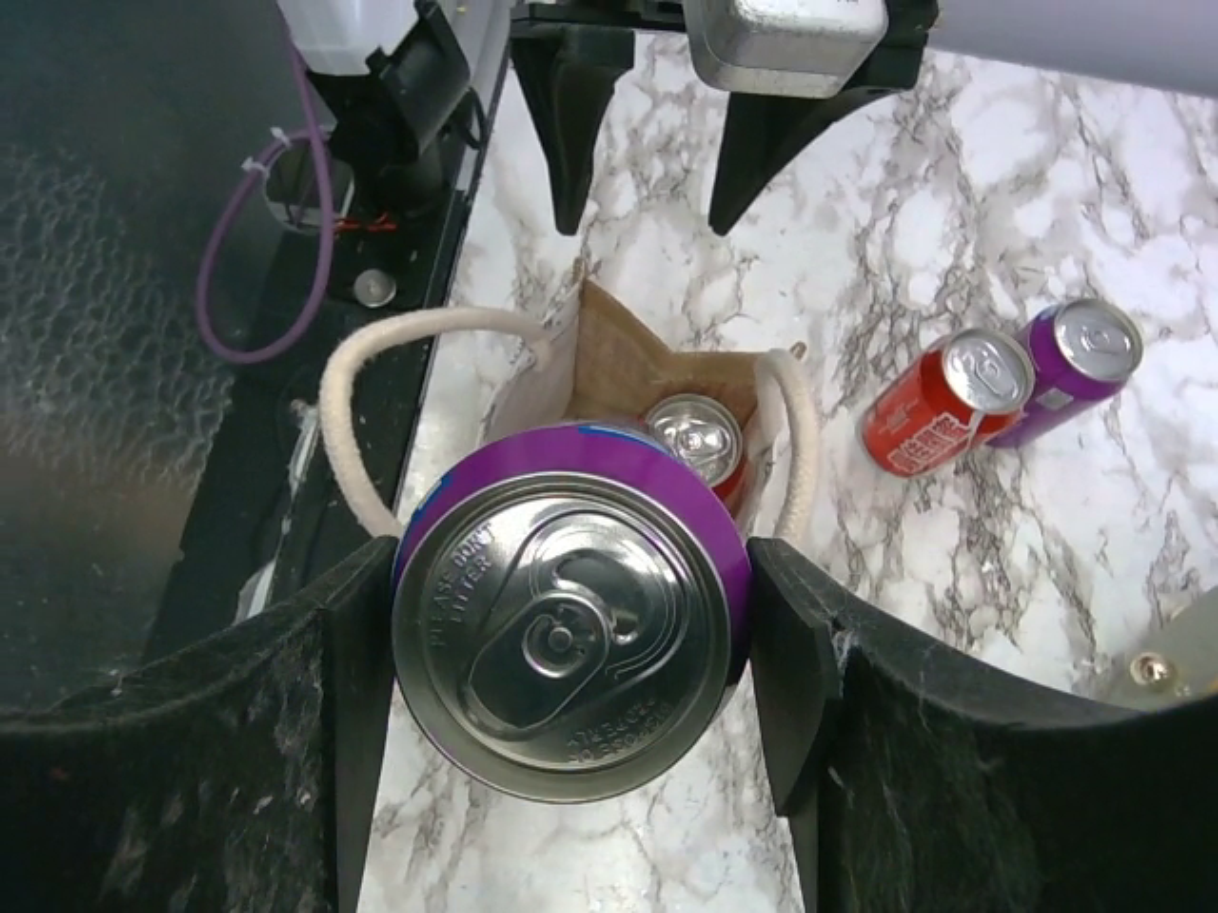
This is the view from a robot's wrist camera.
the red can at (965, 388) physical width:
2 inches
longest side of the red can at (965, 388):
5 inches
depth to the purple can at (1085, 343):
17 inches
